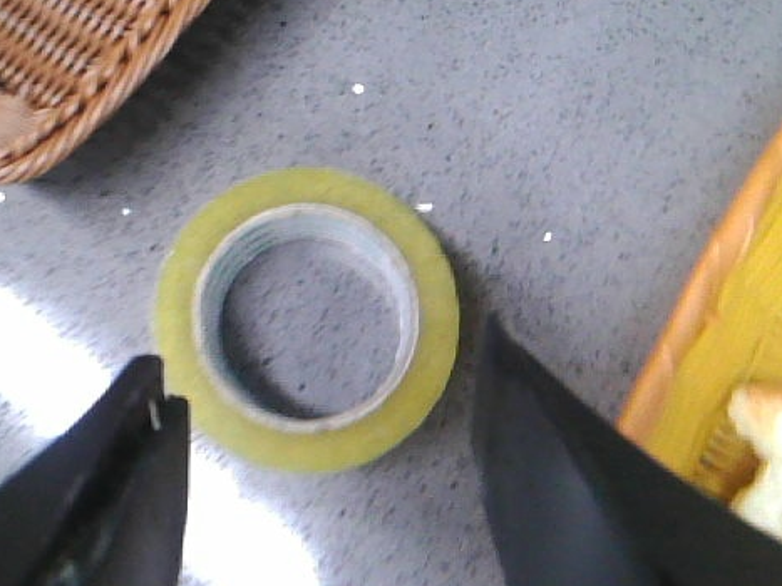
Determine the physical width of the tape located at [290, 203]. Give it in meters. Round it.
0.11 meters

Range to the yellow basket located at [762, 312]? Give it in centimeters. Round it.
31 centimeters

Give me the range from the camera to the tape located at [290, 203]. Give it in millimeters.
307 millimeters

